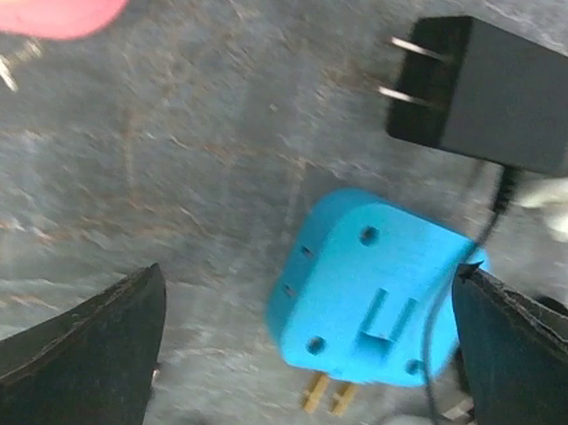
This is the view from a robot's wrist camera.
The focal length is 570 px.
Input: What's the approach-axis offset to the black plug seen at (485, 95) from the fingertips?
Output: 3.8 centimeters
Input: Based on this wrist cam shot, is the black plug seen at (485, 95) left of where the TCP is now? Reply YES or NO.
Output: NO
